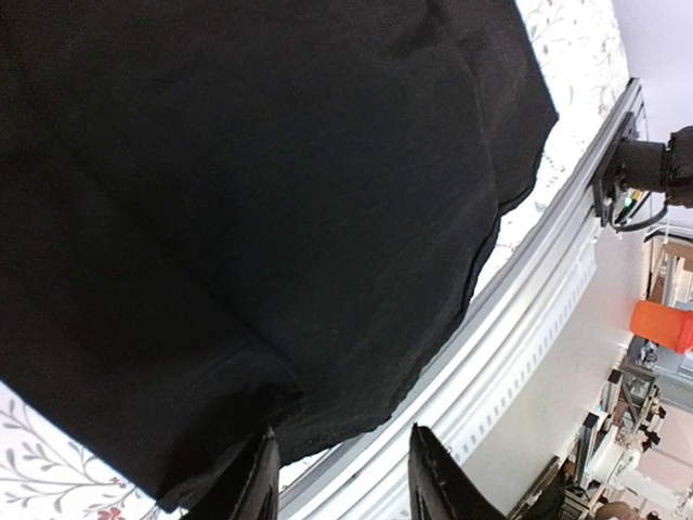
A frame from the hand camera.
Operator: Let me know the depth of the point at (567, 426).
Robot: The camera is 18.9 in from the point at (567, 426).
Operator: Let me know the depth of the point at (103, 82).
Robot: The camera is 3.7 in from the point at (103, 82).
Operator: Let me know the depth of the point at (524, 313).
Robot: The camera is 11.2 in from the point at (524, 313).
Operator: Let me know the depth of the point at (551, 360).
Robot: The camera is 13.7 in from the point at (551, 360).
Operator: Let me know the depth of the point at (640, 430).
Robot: The camera is 88.5 in from the point at (640, 430).
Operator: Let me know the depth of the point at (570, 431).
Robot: The camera is 19.8 in from the point at (570, 431).
